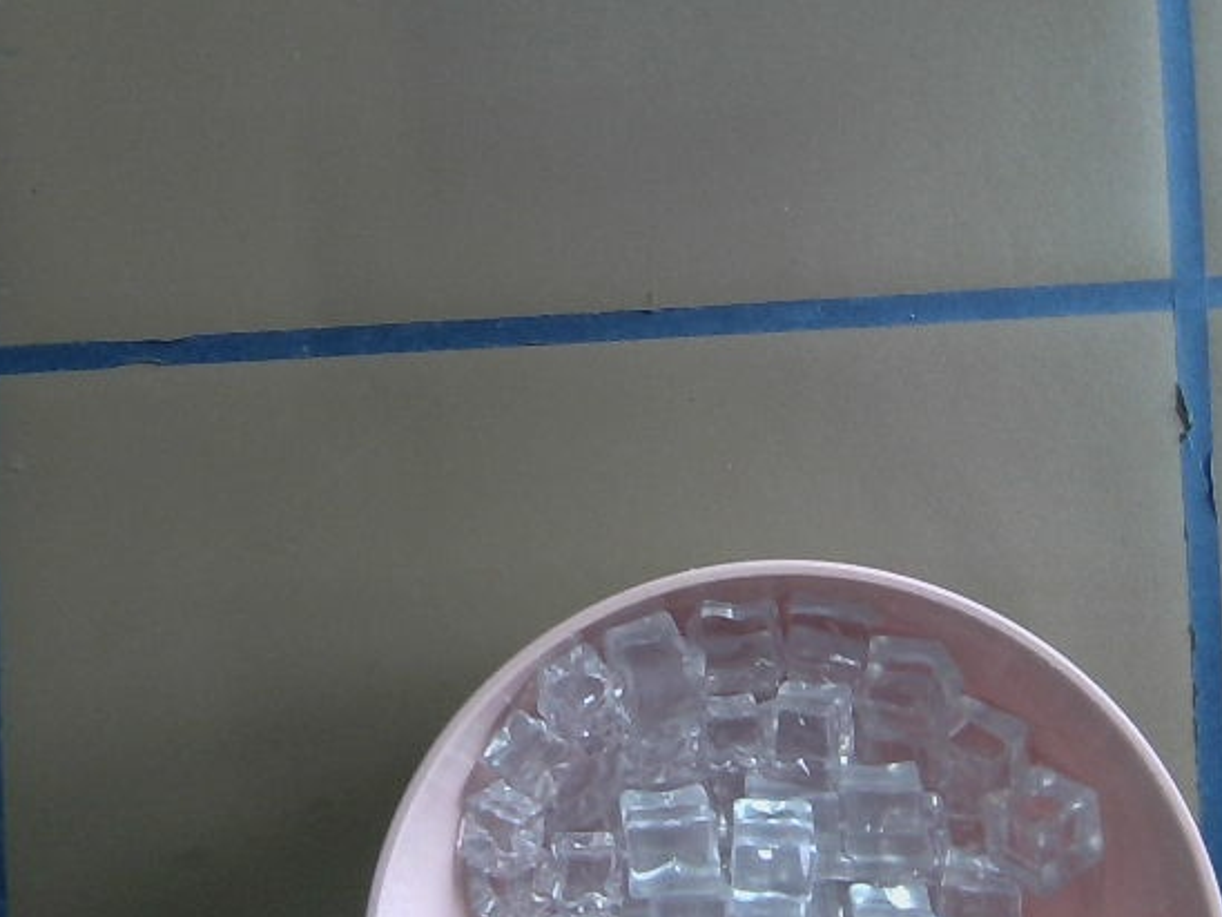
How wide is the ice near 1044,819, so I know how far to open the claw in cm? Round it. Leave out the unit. 3
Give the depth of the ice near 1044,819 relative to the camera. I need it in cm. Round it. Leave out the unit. 28
